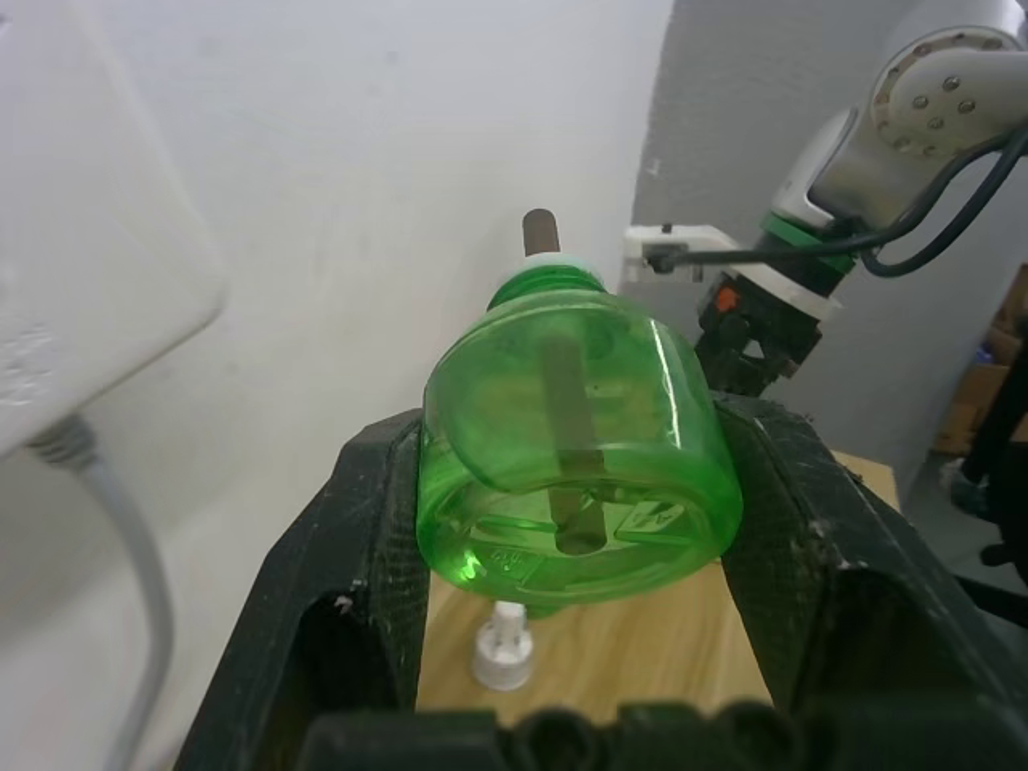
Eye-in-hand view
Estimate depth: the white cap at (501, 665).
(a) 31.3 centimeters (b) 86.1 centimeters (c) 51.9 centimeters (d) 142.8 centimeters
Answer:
(a)
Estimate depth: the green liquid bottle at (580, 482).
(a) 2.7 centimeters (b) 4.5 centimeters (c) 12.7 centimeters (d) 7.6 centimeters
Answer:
(d)
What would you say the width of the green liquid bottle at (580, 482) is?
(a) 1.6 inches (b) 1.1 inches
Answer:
(a)
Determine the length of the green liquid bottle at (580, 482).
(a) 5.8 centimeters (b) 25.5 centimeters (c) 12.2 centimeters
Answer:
(a)
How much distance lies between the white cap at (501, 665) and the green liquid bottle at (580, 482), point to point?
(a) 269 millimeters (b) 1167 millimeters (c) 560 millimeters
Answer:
(a)
